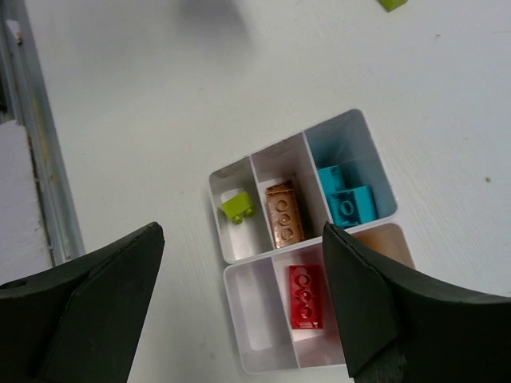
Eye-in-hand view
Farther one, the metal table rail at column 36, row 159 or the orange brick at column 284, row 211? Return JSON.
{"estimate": "metal table rail"}
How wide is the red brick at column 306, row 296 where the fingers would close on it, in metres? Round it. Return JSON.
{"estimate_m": 0.03}
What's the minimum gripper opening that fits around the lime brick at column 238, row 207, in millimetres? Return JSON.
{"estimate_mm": 32}
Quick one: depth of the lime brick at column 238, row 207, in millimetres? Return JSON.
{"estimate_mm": 342}
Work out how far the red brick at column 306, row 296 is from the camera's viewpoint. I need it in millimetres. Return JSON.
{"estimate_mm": 330}
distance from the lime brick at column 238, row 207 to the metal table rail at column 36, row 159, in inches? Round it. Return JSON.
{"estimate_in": 11}
